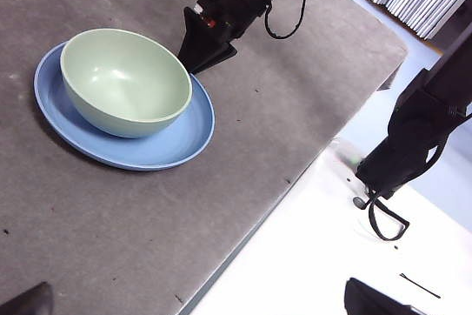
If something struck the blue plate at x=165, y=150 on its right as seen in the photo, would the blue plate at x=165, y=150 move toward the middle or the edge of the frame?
the edge
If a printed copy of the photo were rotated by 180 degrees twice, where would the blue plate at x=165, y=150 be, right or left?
left
